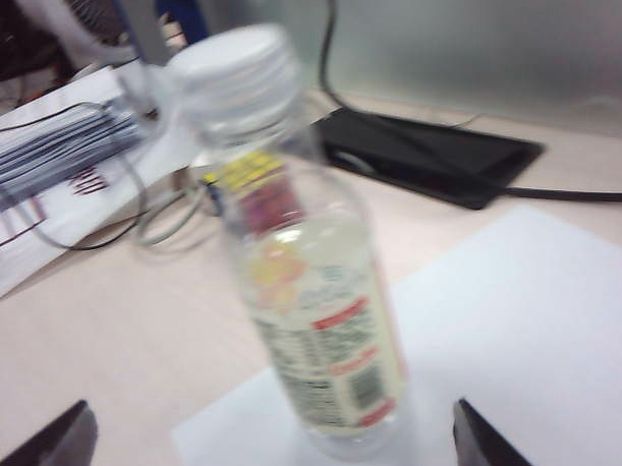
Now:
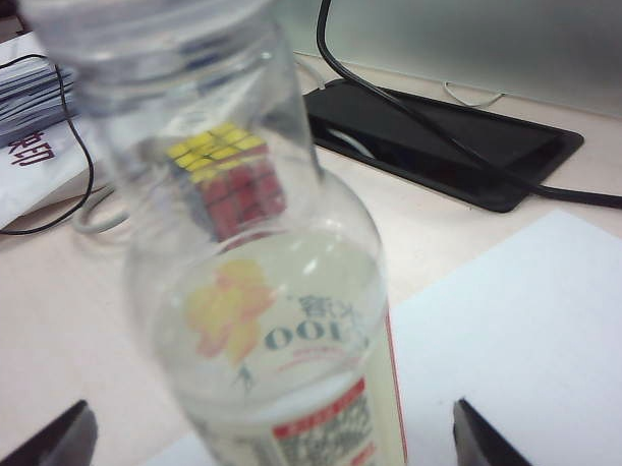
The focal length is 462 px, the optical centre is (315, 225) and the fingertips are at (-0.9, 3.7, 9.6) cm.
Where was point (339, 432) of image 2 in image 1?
[354, 330]
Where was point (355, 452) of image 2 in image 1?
[366, 347]
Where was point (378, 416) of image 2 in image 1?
[379, 327]
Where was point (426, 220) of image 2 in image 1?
[416, 218]
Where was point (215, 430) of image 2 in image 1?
[277, 329]
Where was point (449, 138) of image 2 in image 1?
[431, 153]
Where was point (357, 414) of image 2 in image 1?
[365, 320]
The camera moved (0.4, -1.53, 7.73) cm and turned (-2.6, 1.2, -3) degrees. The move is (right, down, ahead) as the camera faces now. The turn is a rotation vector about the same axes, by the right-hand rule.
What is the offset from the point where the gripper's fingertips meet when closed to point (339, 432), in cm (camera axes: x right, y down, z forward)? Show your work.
Match in image 1: (354, 330)
Lens distortion: small
Corrected for the turn = (354, 330) rotated by (2.6, -1.2, 3) degrees = (339, 310)
Shift in y = 310 - 432 = -122 px
Pixels from centre = 310 - 225 = 85 px
Depth = (focal length · move down - pixels from centre · move ahead) / shift = (462 · (-1.53) - 85 · 7.73) / (-122) = (-706.86 - 657.05) / (-122) = -1363.91 / (-122) = 11.2 cm
Right of the camera = (x - centre x) · depth / focal length = (339 - 315) · 11.2 / 462 = 0.6 cm
Down from the camera = (y - centre y) · depth / focal length = (432 - 225) · 11.2 / 462 = 5.0 cm
Offset = (right, down, depth) - fingertips = (0.6, 5.0, 11.2) - (-0.9, 3.7, 9.6) = (1.5, 1.3, 1.6) cm
Would closing now pinch that exact spot? no
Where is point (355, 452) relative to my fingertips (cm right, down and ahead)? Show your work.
Match in image 1: (366, 347)
Lens distortion: small
Corrected for the turn = (366, 347) rotated by (2.6, -1.2, 3) degrees = (350, 327)
Shift in y = 327 - 452 = -125 px
Pixels from centre = 327 - 225 = 102 px
Depth = (focal length · move down - pixels from centre · move ahead) / shift = (462 · (-1.53) - 102 · 7.73) / (-125) = (-706.86 - 788.46) / (-125) = -1495.32 / (-125) = 12.0 cm
Right of the camera = (x - centre x) · depth / focal length = (355 - 315) · 12.0 / 462 = 1.0 cm
Down from the camera = (y - centre y) · depth / focal length = (452 - 225) · 12.0 / 462 = 5.9 cm
Offset = (right, down, depth) - fingertips = (1.0, 5.9, 12.0) - (-0.9, 3.7, 9.6) = (1.9, 2.2, 2.4) cm
Would closing now pinch that exact spot? no
